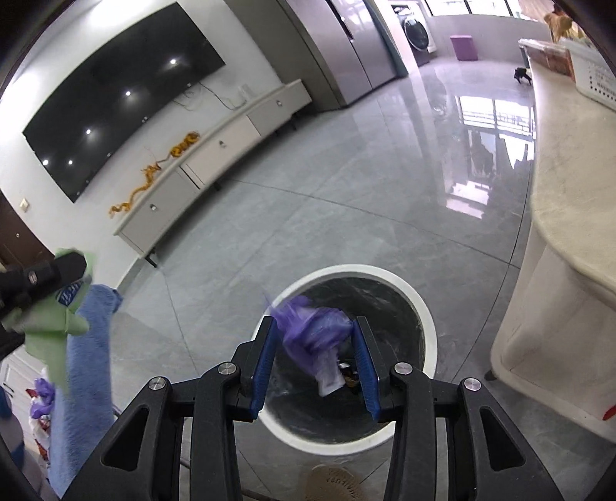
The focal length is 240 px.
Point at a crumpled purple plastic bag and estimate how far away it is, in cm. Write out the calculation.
Pixel: (308, 331)
Endpoints: (290, 357), (352, 322)
Apparent span = sqrt((352 - 290)**2 + (357 - 322)**2) = 71 px
Real span ~ 3.4 cm
Distance = focal length * real span / apparent span = 240 * 3.4 / 71 = 11.5 cm
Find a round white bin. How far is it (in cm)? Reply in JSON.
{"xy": [419, 308], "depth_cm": 24.3}
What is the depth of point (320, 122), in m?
1.58
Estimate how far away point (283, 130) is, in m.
1.81
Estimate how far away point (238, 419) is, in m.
0.06
